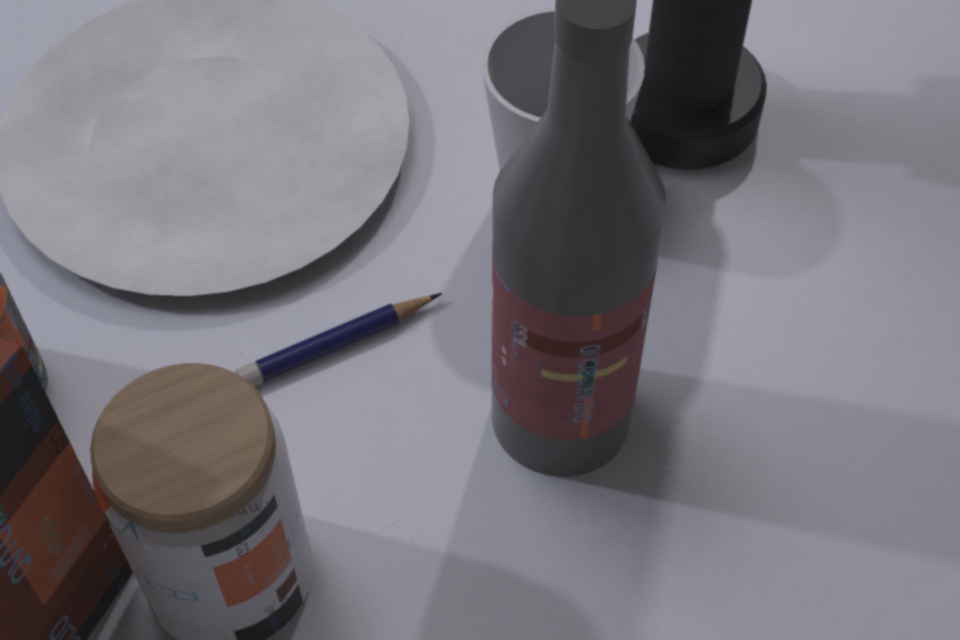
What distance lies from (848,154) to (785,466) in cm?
22.8

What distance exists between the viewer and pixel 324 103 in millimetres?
894

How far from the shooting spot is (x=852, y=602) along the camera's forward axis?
2.329 ft

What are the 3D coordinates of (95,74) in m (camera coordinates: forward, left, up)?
(0.903, 0.245, 0.156)

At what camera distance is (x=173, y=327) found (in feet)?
2.642

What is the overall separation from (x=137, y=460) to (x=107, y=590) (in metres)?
0.134

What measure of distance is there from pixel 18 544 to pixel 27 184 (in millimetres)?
311

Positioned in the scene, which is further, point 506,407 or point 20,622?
point 506,407

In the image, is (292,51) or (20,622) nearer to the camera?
(20,622)

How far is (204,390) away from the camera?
0.615 m

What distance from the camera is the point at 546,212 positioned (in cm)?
58.7

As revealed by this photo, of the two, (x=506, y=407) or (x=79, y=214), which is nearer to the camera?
(x=506, y=407)

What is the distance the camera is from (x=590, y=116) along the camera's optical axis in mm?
553

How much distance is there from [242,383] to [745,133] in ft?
1.256

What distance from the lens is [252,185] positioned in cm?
85.9

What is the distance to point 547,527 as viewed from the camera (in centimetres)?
73.4

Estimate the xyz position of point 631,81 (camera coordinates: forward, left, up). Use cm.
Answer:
(78.4, -8.4, 13.2)

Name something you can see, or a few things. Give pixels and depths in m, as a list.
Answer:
- bottle (574, 256): 0.594 m
- jar (203, 502): 0.584 m
